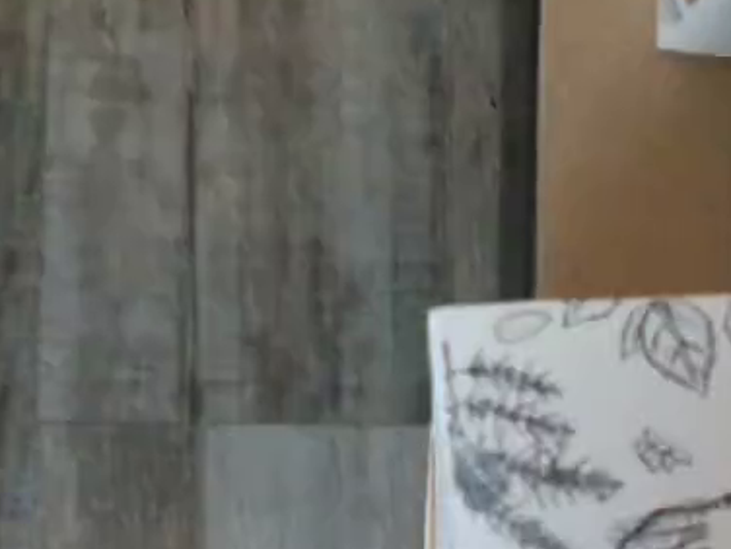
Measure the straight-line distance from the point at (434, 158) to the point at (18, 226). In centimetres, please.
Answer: 13.9 cm
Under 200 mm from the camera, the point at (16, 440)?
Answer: No
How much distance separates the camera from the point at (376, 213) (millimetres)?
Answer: 397 mm
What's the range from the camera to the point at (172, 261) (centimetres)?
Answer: 39.2 cm
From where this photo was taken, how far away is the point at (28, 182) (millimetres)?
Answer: 396 mm
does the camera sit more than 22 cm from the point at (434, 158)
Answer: Yes
